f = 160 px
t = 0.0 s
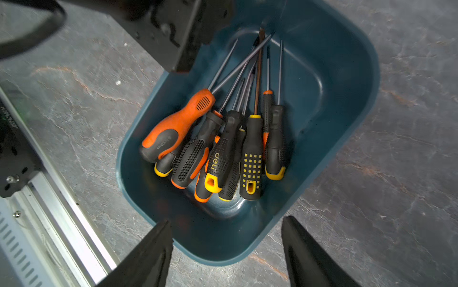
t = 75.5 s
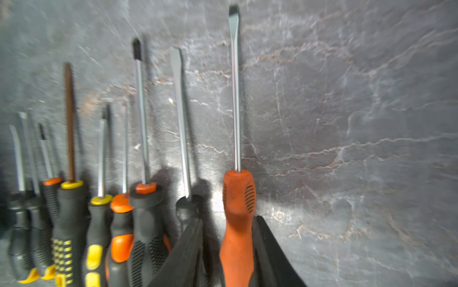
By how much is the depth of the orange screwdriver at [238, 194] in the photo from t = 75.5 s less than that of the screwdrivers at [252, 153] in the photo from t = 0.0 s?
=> 8.8 cm
